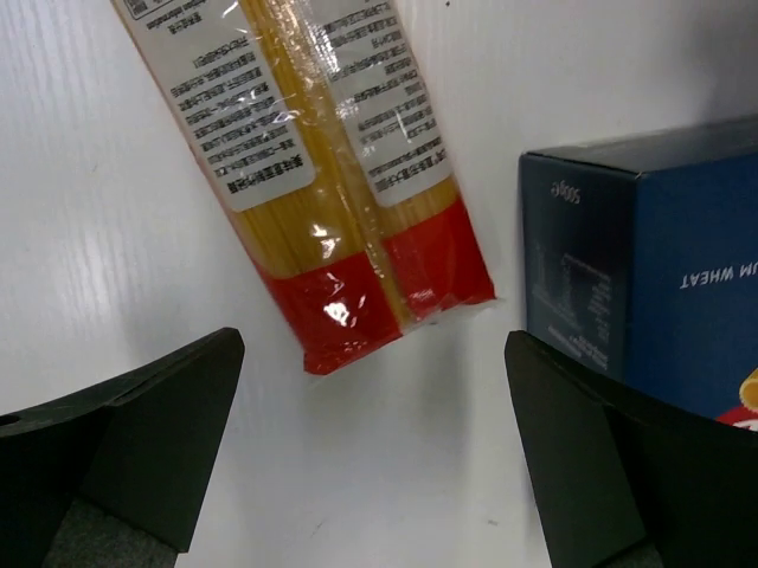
- Approach-axis distance from fingertips to the dark blue box at x=663, y=272, please.
- The gripper's remaining advance to be level with the dark blue box at x=663, y=272 is 0.006 m.
- How far left or right should I steer the arm to line up with the dark blue box at x=663, y=272?
- Seen from the wrist camera, the dark blue box at x=663, y=272 is offset from the fingertips by 0.085 m right.
